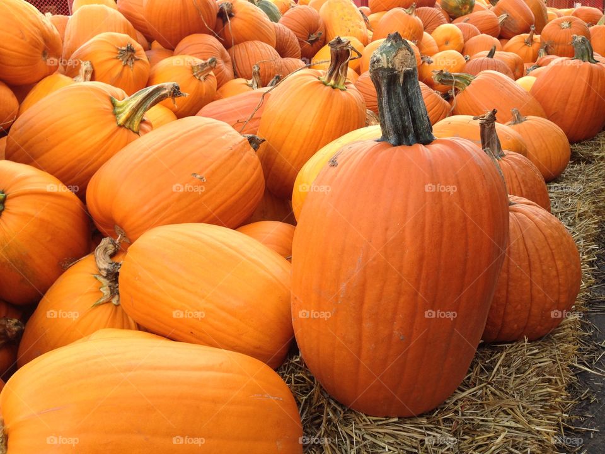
How much jaw opening does the pumpkin stem at (x=399, y=94) require? Report lengths in inches. around 2.1 inches
Which is closest to the camera between the orange pumpkin at (x=178, y=185) and the pumpkin at (x=396, y=267)? the pumpkin
I need the length of the pumpkin stem at (x=399, y=94). Report lengths in inches. around 5.4 inches
Is the breadth of the pumpkin at (x=396, y=267) smaller than 20 inches? Answer yes or no. yes
What would a ruler say the pumpkin at (x=396, y=267) is, lengthwise? Report lengths in inches. around 17.6 inches
